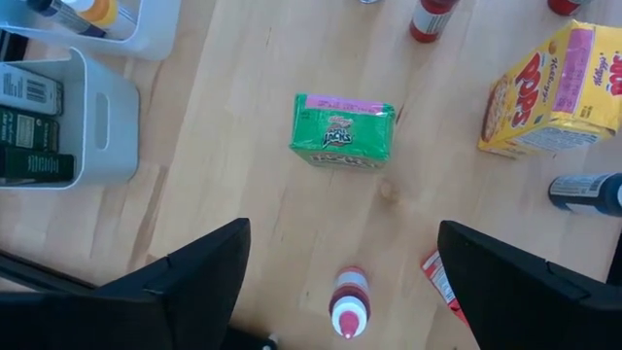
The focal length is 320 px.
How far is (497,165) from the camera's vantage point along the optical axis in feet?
1.042

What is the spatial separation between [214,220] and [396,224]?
203mm

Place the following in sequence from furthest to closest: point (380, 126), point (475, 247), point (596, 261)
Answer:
point (596, 261) → point (380, 126) → point (475, 247)

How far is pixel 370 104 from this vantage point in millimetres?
216

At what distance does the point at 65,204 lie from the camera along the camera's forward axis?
390 millimetres

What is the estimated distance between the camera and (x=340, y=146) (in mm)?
217

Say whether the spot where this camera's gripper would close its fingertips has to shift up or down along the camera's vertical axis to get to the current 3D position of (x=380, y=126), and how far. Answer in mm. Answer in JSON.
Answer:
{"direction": "up", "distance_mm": 54}

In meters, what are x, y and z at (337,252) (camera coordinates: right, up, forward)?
(0.026, -0.080, 0.339)

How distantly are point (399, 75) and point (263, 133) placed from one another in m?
0.161

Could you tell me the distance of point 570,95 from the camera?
0.195 m

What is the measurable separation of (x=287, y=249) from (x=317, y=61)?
0.689 feet

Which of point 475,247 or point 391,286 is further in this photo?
point 391,286

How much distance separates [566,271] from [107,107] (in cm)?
38.3

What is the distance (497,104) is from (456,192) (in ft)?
0.302

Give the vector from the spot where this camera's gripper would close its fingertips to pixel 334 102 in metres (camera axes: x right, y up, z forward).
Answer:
(0.004, 0.071, 0.109)

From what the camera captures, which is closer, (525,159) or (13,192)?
(525,159)

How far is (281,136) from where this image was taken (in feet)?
1.152

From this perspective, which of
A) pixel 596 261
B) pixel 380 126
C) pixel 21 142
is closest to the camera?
pixel 380 126

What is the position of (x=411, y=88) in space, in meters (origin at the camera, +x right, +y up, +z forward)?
(0.103, 0.094, 0.332)

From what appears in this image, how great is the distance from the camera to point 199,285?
71 millimetres

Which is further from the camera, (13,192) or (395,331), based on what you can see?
(13,192)

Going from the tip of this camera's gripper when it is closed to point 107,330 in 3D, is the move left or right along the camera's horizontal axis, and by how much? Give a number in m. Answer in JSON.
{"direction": "left", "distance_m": 0.040}

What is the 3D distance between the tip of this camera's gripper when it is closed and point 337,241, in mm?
236

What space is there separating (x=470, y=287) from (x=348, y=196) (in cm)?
25.2

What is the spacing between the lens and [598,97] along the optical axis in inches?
7.54

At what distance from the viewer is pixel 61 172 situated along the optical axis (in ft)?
1.204

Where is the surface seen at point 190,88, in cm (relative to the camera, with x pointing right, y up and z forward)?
(-14.6, 10.5, 36.9)
